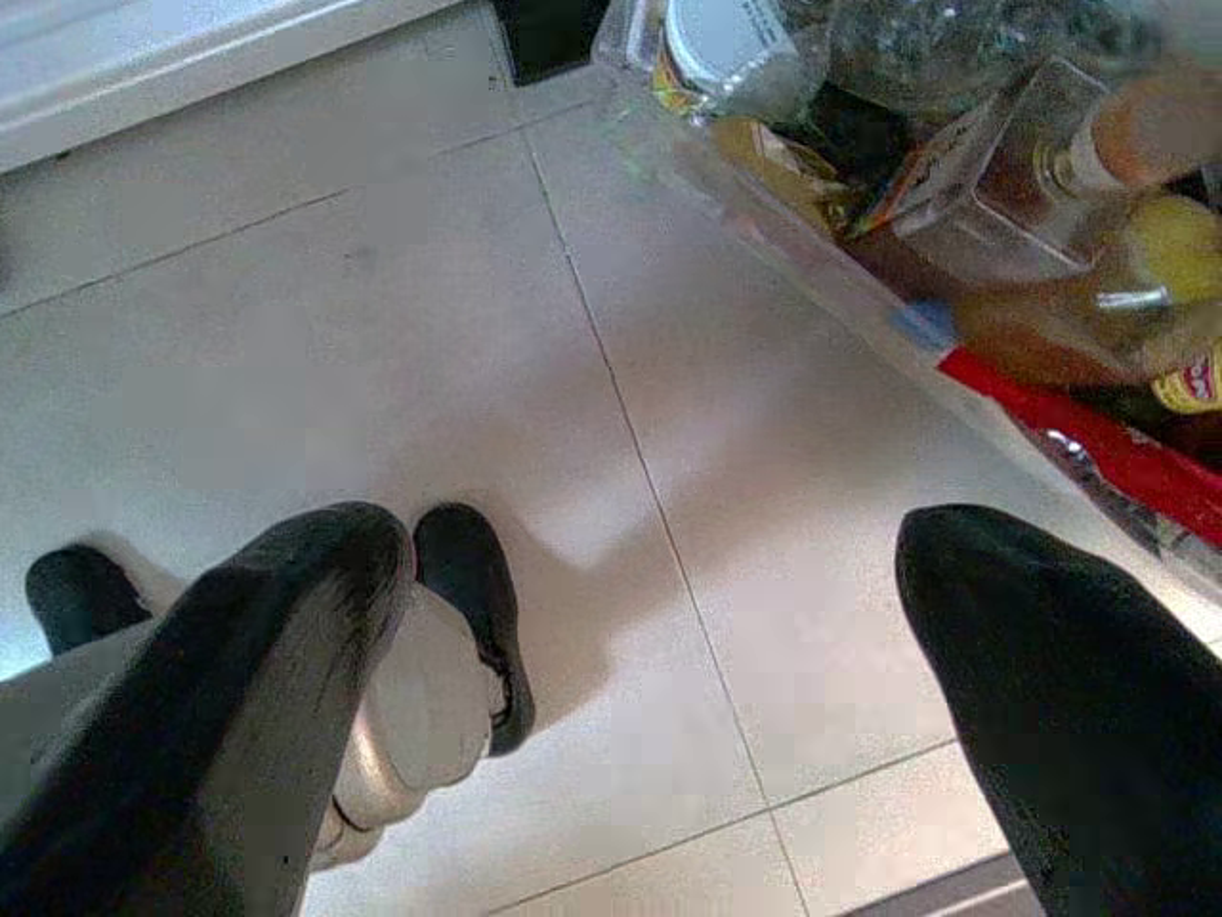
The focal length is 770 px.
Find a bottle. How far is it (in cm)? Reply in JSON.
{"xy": [749, 58], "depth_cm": 36.9}
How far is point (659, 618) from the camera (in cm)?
64.8
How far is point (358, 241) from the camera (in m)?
0.633
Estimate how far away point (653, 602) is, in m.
0.646
